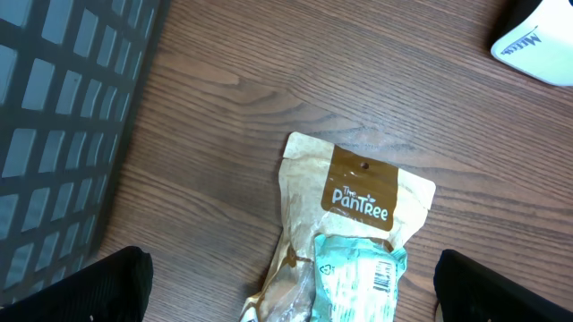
Is the point at (137,262) farther from the camera than the point at (138,151), or is it the other way around?
A: the point at (138,151) B: the point at (137,262)
A
How far off is the point at (419,288) from whoever took this picture?
A: 18.9 cm B: 45.6 cm C: 12.2 cm D: 29.3 cm
D
Please tell me the depth of the point at (232,219) as seen from the camera.
A: 14.4 cm B: 121.2 cm C: 59.5 cm D: 29.2 cm
D
Say the depth of the point at (34,33).
A: 24.0 cm B: 13.6 cm
B
What distance is there between the point at (137,262) and the point at (232,219)?
A: 20.0 cm B: 9.8 cm
A
Between the point at (398,85) and the point at (34,33), how far is it?
A: 48.5 cm B: 15.5 cm C: 85.7 cm D: 27.4 cm
D
Could you tell me how far apart the point at (138,151) and the point at (419,288) really are?
A: 21.4 cm B: 31.6 cm C: 14.5 cm D: 9.8 cm
B
